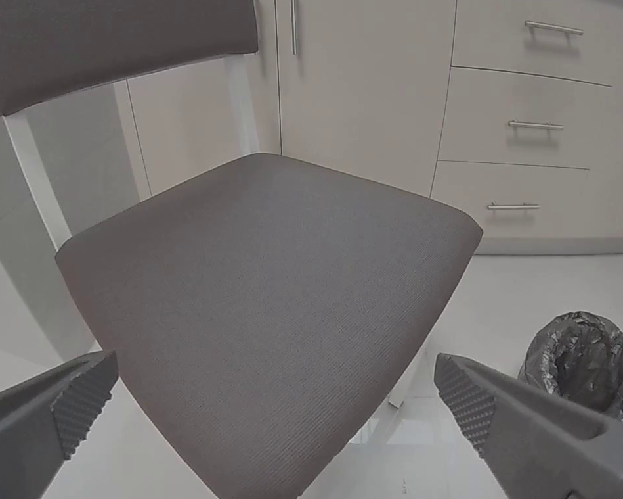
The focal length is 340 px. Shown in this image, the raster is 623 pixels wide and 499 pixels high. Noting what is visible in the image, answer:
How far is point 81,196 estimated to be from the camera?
2.106 ft

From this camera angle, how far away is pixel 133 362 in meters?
0.233

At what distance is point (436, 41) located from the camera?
0.613m

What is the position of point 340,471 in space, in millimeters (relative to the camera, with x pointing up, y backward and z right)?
(-396, -566, 58)

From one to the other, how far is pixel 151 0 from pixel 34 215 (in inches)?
17.61

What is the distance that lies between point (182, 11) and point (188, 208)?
25.8 cm

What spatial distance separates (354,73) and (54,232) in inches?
24.94

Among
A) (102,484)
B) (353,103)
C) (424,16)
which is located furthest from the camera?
(353,103)

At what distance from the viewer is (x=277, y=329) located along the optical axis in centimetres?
25.8

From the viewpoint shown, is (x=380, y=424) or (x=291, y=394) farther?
(x=380, y=424)

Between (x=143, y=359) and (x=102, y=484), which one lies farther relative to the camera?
(x=102, y=484)

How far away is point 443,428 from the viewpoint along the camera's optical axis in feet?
2.055

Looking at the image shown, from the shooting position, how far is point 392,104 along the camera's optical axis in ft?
2.319

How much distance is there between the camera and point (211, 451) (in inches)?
7.37

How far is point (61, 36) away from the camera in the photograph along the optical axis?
0.826 feet

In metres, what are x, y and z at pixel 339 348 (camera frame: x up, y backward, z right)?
(-0.071, -0.246, 0.021)

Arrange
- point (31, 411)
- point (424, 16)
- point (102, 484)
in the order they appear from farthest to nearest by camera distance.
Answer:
point (424, 16), point (102, 484), point (31, 411)

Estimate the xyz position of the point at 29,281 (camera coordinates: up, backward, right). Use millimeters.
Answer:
(-80, -506, -514)

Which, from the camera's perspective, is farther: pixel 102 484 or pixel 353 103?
pixel 353 103

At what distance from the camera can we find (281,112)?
2.398 ft

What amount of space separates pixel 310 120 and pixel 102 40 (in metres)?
0.513

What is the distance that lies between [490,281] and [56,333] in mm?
1100

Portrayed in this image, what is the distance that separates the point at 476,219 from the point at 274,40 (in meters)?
0.688
